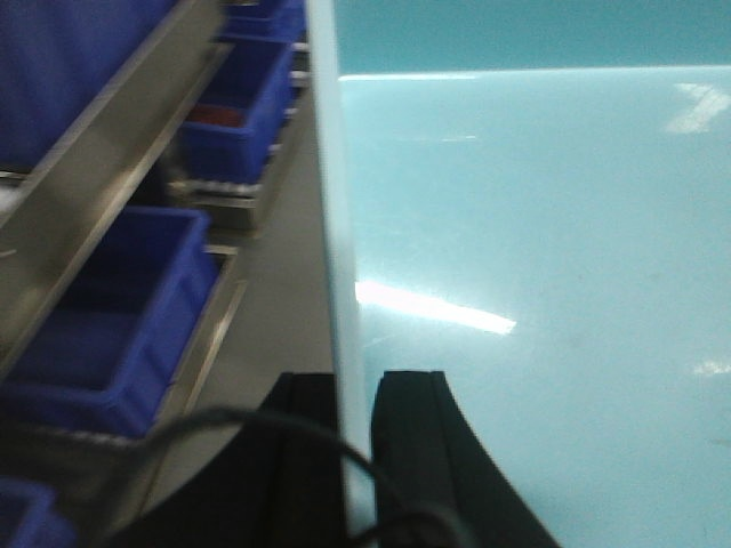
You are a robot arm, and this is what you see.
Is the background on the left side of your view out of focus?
Yes, it's blurry.
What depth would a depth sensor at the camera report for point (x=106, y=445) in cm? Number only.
92
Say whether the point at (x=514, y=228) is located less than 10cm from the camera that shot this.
no
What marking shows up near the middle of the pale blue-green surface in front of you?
A bright white slanted streak
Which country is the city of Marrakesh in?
Marrakesh is in Morocco.
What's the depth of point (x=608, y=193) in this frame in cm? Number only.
21
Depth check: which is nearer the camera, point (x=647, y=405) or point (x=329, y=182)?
point (x=329, y=182)
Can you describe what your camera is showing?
A glossy pale blue-green surface fills the right side, with dark gripper fingers and a dark cable at the bottom and blurry blue containers beside metal rails on the left.
